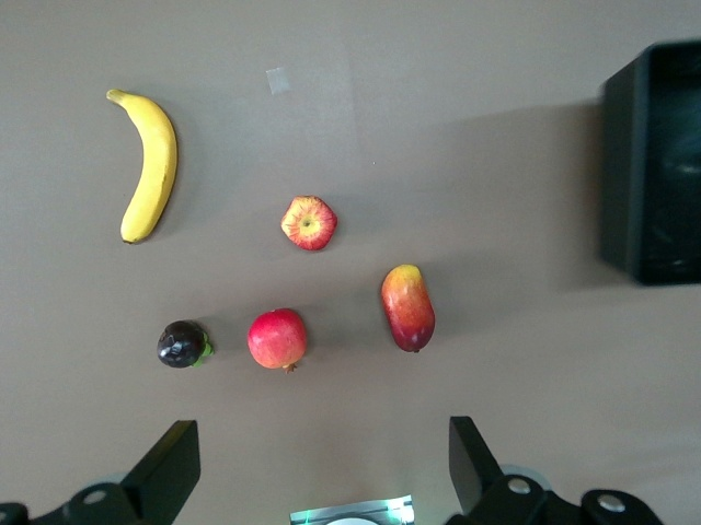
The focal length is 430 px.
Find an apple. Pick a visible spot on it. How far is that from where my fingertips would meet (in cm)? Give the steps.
Where the fingertips would meet: pixel (327, 427), depth ≈ 16.4 cm
Apple: pixel (309, 221), depth ≈ 51.9 cm
Forward = object depth - fingertip depth = 51.9 - 16.4 = 35.5 cm
Right of the fingertips ≈ -4.4 cm
Down from the fingertips ≈ -11.8 cm
Distance = √(forward² + right² + down²) = √(35.5² + (-4.4)² + (-11.8)²) = 37.7 cm
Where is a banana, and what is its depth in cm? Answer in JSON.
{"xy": [151, 165], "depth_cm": 52.5}
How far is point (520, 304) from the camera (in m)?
0.619
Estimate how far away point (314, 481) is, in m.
0.667
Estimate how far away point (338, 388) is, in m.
0.635
